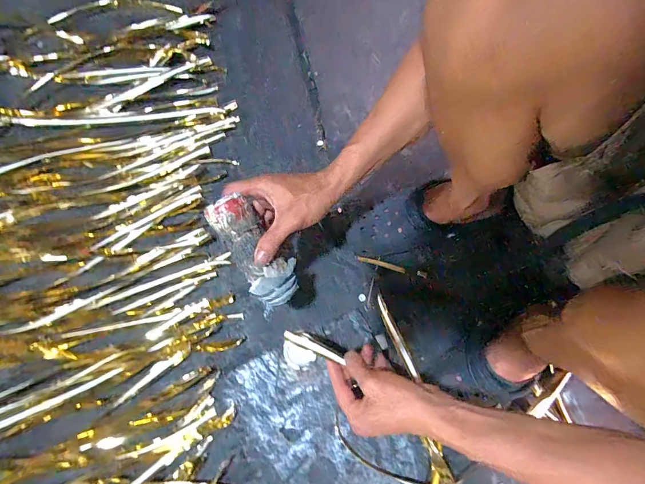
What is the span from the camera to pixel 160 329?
519mm

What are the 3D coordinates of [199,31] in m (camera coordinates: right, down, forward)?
(-0.231, -0.396, 0.642)

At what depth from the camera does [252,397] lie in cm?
50.0

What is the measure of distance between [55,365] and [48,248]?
0.188m

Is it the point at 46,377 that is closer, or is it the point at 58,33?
the point at 46,377

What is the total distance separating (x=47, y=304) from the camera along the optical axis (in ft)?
1.758

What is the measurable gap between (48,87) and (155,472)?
678 mm

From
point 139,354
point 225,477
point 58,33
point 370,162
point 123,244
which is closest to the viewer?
point 370,162

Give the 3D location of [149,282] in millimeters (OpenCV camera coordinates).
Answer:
(-276, 64, 542)

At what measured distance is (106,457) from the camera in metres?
0.460

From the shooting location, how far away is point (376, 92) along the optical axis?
71.2 cm

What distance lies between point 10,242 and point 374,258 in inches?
23.54

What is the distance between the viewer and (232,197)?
0.380 meters

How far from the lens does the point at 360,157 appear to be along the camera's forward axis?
395mm

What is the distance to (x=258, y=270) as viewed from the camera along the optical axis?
0.396 metres

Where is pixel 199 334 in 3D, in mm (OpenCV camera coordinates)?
(-189, 142, 523)

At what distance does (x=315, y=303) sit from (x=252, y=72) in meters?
0.466

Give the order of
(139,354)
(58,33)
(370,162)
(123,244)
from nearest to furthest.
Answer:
(370,162), (139,354), (123,244), (58,33)

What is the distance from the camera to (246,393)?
1.648 ft

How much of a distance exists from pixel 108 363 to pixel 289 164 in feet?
1.428

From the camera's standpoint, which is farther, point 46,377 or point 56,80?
point 56,80

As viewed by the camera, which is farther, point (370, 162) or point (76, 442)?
point (76, 442)

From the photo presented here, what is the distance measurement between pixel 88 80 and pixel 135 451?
62.6cm
